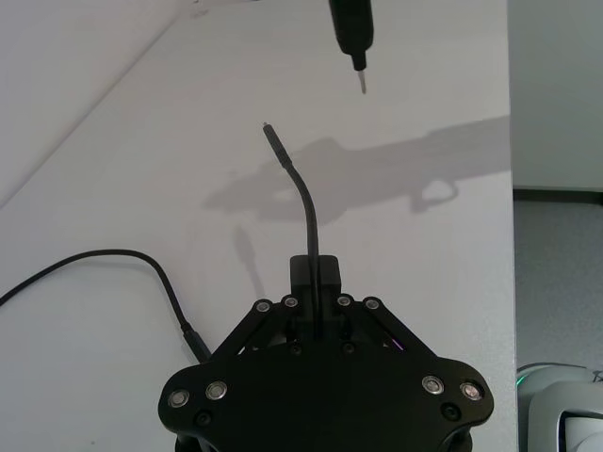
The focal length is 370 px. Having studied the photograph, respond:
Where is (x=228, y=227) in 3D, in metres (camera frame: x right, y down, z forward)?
(-0.061, 0.006, 0.303)

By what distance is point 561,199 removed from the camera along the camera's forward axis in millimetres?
1170

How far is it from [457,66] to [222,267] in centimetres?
32.6

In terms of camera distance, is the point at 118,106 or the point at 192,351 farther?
the point at 118,106

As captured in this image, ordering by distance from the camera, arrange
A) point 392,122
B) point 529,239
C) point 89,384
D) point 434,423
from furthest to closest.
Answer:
point 529,239 > point 392,122 > point 89,384 > point 434,423

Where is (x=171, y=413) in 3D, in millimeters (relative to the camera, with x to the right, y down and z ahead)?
(-33, 48, 92)

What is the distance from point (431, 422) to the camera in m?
0.089

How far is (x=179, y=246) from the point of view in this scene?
29.7 cm

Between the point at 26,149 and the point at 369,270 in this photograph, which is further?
the point at 26,149

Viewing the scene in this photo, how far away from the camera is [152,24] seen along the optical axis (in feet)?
1.952

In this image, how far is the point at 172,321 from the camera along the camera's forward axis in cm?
25.0

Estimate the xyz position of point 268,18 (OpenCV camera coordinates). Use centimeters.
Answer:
(-5.3, -31.4, 57.3)

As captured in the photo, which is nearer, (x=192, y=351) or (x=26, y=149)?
(x=192, y=351)

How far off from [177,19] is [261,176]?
46.3 centimetres

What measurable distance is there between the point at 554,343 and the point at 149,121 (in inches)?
39.83

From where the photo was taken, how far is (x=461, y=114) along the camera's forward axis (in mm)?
344

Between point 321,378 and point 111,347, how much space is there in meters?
0.199

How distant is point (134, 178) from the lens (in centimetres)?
36.3

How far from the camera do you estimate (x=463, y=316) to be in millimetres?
226

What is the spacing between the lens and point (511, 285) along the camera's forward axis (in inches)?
9.18

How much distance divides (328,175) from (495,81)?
20.4 cm

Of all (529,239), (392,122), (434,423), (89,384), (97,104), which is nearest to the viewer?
(434,423)

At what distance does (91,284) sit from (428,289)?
0.812 feet
